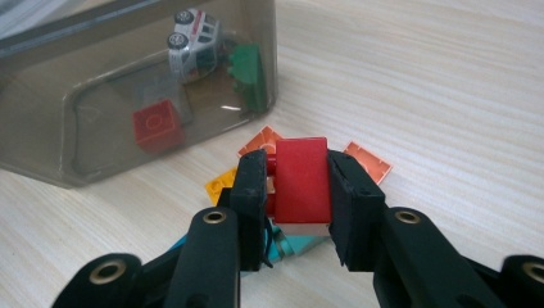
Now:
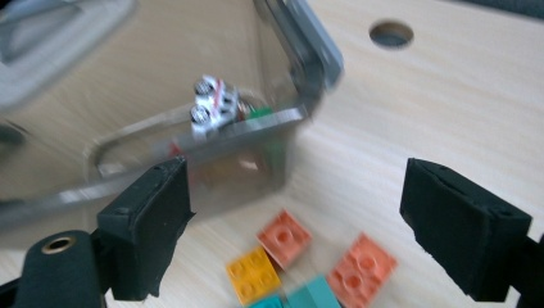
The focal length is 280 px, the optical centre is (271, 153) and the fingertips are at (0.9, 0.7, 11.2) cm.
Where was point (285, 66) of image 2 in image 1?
out of view
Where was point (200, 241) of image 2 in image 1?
[180, 171]
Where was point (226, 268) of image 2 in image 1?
[205, 189]
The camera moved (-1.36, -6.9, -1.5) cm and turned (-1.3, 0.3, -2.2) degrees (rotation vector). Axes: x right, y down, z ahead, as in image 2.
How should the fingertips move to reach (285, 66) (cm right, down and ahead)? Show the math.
Same point in image 1: out of view, so can't triangulate
Depth by eye ≈ 17.7 cm
Right of the camera = (x - centre x) · depth / focal length = (285 - 271) · 17.7 / 280 = 0.9 cm
Down from the camera = (y - centre y) · depth / focal length = (66 - 153) · 17.7 / 280 = -5.5 cm
Offset = (right, down, depth) - fingertips = (0.9, -5.5, 17.7) - (0.9, 0.7, 11.2) = (0.0, -6.2, 6.5) cm
Between the fingers? no
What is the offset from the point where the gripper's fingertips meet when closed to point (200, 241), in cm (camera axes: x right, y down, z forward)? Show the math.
Same point in image 1: (180, 171)
Lens distortion: small
Corrected for the turn = (180, 171) rotated by (1.3, -0.3, 2.2) degrees = (178, 161)
Disparity in y = 161 - 241 = -80 px
Pixels from centre = 161 - 153 = 8 px
Depth = (focal length · move down - pixels from centre · move ahead) / disparity = (280 · (-6.9) - 8 · (-1.5)) / (-80) = (-1932 - (-12)) / (-80) = -1920 / (-80) = 24.0 cm
Right of the camera = (x - centre x) · depth / focal length = (200 - 271) · 24.0 / 280 = -6.1 cm
Down from the camera = (y - centre y) · depth / focal length = (241 - 153) · 24.0 / 280 = 7.5 cm
Offset = (right, down, depth) - fingertips = (-6.1, 7.5, 24.0) - (0.9, 0.7, 11.2) = (-7.0, 6.8, 12.8) cm
Between the fingers? no
